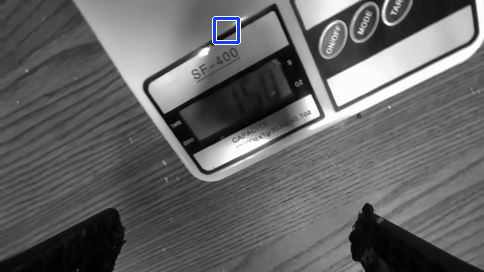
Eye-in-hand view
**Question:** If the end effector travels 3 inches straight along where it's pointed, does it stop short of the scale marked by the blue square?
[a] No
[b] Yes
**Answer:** a

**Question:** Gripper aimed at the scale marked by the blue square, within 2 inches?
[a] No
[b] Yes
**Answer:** a

